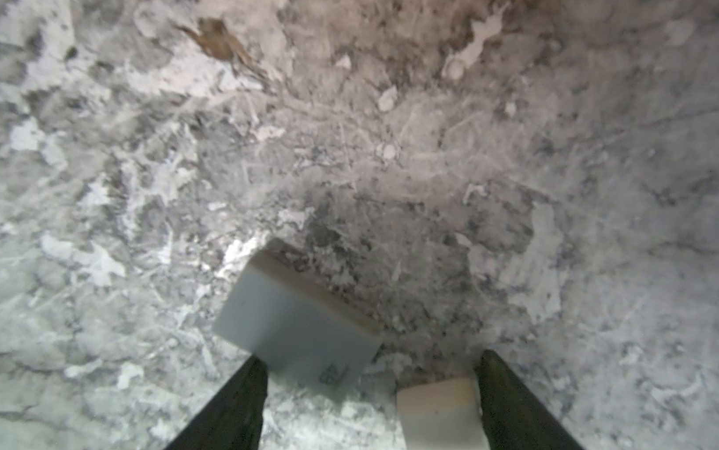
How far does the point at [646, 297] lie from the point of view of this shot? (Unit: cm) 8.8 cm
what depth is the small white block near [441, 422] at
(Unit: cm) 9.4 cm
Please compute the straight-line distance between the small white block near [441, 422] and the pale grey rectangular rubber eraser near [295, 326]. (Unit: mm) 53 mm
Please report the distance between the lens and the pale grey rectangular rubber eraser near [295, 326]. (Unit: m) 0.088 m
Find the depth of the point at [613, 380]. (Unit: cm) 9.6 cm
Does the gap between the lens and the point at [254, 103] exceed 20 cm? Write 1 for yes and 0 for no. 0
